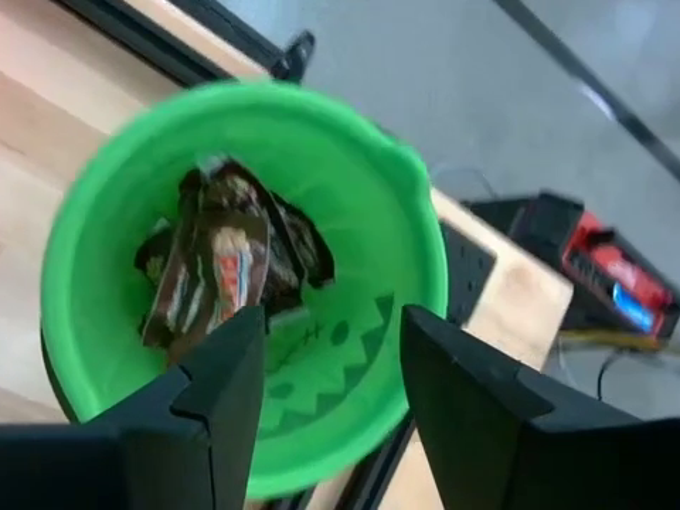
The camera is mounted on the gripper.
> Please give distance of point (220, 308) from point (563, 179). (in cm) Reply in plain English.
Between point (220, 308) and point (563, 179), the distance is 160.1 cm.
> Please give distance of point (33, 223) from point (666, 326). (in cm) Reply in plain English.
Between point (33, 223) and point (666, 326), the distance is 126.4 cm.
> Please give distance of point (194, 129) from point (509, 214). (in cm) Reply in plain English.
Between point (194, 129) and point (509, 214), the distance is 102.5 cm.
> Hey, which is nearer the camera, point (666, 326) or point (220, 308)? Reply in plain English.
Between point (220, 308) and point (666, 326), the nearer to the camera turns out to be point (220, 308).
> Distance from camera: which is greater, point (509, 214) or point (194, 129)? Reply in plain English.
Of point (509, 214) and point (194, 129), the more remote from the camera is point (509, 214).
